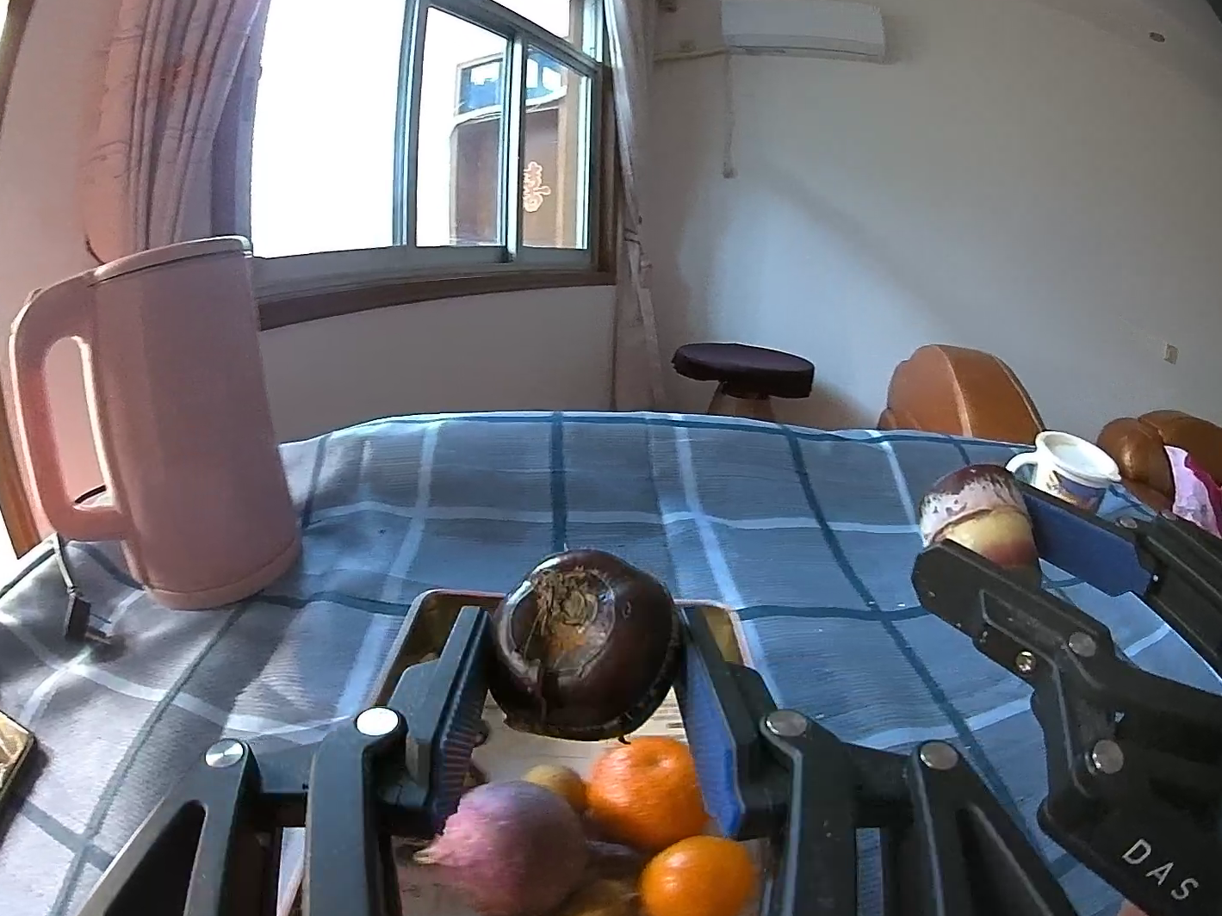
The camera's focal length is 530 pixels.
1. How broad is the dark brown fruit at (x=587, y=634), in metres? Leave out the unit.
0.038
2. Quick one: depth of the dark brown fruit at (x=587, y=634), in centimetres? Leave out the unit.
10.2
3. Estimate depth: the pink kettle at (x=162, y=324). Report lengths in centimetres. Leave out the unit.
22.3
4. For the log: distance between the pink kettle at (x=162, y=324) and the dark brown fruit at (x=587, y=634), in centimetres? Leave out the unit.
29.3
